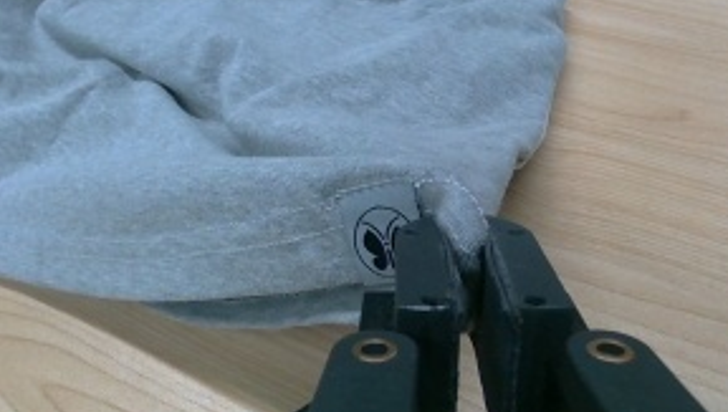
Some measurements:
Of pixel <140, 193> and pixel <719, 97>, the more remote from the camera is pixel <719, 97>.
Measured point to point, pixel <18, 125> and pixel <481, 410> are 0.232 meters apart.
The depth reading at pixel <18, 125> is 0.258 meters.
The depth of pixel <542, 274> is 0.084 meters.
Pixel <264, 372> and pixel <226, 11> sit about 0.203 meters from each other.
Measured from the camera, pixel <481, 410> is 0.169 meters away.
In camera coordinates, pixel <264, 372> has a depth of 0.185 meters.
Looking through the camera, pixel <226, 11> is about 0.304 meters away.
